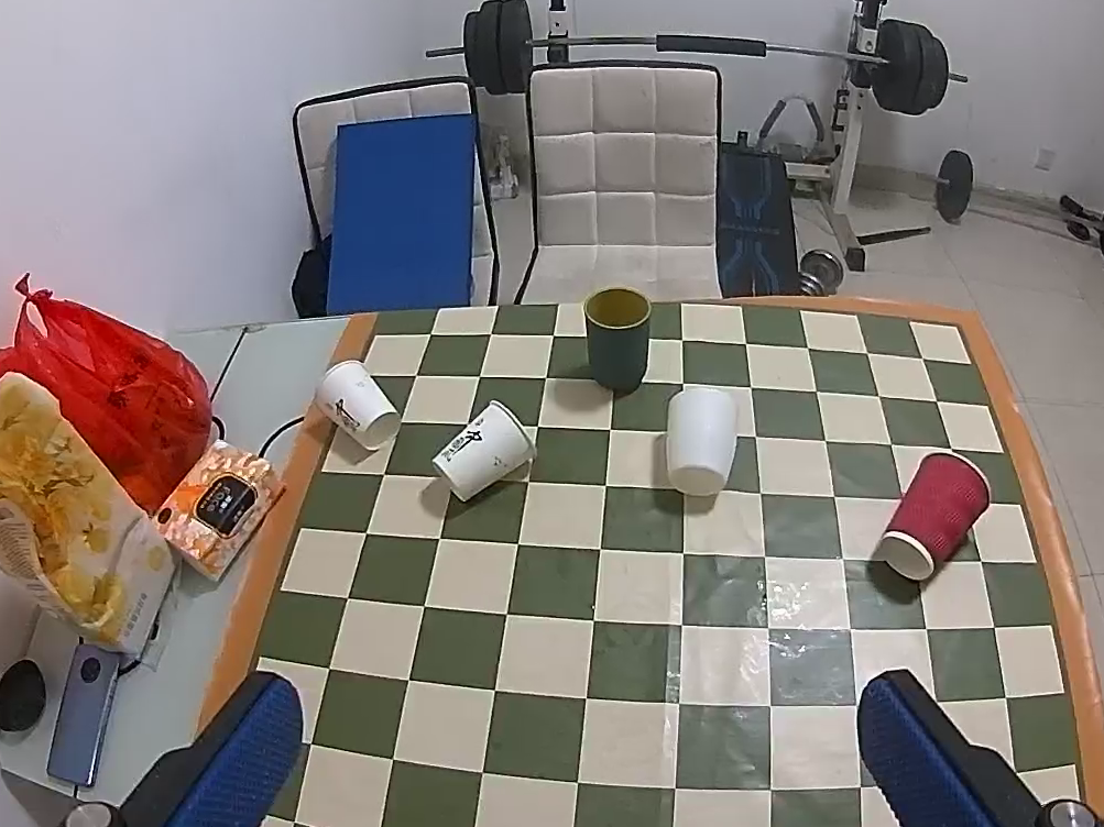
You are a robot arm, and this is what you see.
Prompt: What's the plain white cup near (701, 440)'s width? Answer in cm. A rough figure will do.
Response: 7 centimeters.

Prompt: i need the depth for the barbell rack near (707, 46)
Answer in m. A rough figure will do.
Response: 1.71 meters.

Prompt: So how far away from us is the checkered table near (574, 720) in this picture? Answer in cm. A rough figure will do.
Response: 55 centimeters.

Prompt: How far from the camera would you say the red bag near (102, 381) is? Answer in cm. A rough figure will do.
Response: 61 centimeters.

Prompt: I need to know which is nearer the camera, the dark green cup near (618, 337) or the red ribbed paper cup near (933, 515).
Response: The red ribbed paper cup.

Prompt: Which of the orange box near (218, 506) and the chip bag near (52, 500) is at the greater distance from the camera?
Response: The orange box.

